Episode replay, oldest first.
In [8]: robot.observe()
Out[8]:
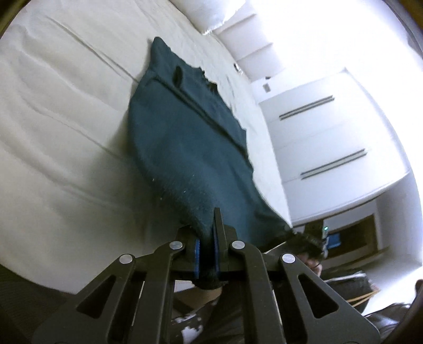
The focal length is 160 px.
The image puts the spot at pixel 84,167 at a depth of 13.4 cm.
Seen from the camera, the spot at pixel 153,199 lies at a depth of 20.5 cm.
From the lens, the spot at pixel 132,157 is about 18.9 cm away.
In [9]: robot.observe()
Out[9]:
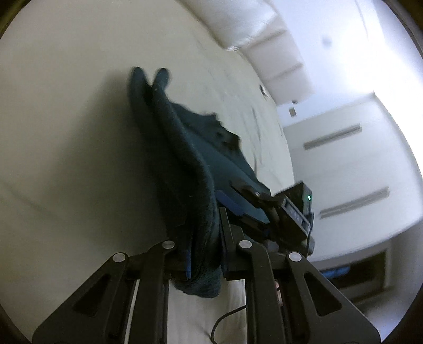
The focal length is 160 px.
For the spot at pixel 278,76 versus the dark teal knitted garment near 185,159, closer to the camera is the dark teal knitted garment near 185,159.
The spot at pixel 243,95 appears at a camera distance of 74.3 cm.
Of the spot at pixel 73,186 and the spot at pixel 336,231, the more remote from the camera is the spot at pixel 336,231.
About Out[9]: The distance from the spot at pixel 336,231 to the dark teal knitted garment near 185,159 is 229.5 cm.
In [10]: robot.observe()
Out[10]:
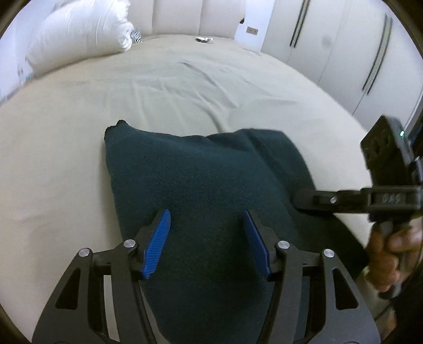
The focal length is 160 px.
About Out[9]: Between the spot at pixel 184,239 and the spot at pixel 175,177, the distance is 5.7 cm.
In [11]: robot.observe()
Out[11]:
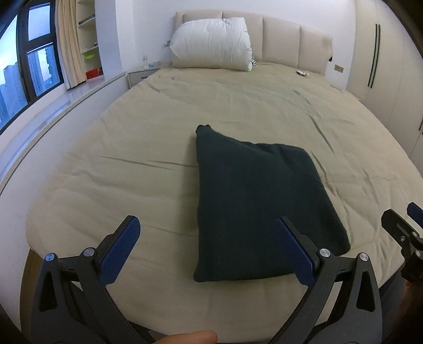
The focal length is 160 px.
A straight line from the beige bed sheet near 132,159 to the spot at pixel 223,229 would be 24.3 cm long.
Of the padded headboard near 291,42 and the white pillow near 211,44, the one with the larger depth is the padded headboard.
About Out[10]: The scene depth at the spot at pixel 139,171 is 14.4 cm.
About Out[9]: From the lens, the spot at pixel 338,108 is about 184.2 cm away.
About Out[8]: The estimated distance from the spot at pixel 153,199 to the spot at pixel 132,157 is 6.0 cm.
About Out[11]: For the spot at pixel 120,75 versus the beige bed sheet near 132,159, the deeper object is the spot at pixel 120,75.
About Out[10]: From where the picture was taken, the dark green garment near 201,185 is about 14.2 cm away.
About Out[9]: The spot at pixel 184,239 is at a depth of 8.4 cm.
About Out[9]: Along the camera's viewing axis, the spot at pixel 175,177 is 12.9 cm out.
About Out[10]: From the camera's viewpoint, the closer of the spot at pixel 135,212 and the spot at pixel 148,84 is the spot at pixel 135,212.
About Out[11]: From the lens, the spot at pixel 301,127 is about 44.4 cm away.
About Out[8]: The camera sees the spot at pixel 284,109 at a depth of 234.2 cm.
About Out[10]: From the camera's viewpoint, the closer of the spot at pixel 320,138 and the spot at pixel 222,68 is the spot at pixel 320,138.
